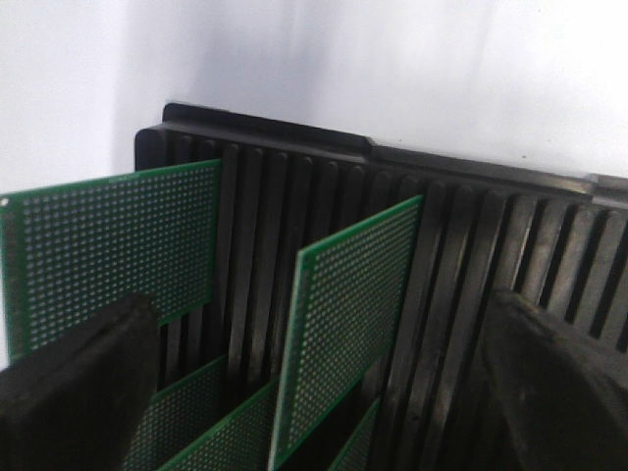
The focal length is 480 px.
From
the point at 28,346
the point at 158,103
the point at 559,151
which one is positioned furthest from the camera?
the point at 158,103

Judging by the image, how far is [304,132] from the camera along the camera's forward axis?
0.671 feet

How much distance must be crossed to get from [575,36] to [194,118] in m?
0.155

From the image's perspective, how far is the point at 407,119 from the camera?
0.647ft

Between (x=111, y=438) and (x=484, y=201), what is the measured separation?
0.427 feet

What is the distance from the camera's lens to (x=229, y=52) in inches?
8.20

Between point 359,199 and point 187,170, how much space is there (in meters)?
0.061

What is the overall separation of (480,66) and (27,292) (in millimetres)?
172

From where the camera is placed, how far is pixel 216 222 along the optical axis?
18.7cm

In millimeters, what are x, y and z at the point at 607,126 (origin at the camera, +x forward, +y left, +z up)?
(182, -110, 33)

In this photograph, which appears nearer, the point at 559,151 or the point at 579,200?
the point at 579,200

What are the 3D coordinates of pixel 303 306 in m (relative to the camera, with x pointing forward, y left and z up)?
(0.112, 0.003, -0.022)

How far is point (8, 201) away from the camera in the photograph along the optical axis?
0.390 ft

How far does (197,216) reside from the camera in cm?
17.7

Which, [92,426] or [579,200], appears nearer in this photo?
[92,426]

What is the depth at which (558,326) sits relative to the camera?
86 millimetres

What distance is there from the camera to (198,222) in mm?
178

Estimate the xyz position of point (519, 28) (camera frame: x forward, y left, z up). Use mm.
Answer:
(183, -77, 70)

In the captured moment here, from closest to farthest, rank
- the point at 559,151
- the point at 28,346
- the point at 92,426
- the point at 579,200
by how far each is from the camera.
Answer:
the point at 92,426 → the point at 28,346 → the point at 579,200 → the point at 559,151

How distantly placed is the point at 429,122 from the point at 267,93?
0.228 feet

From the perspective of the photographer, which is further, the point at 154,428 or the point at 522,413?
the point at 154,428

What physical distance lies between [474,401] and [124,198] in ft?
0.473

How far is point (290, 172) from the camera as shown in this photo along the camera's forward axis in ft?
0.585
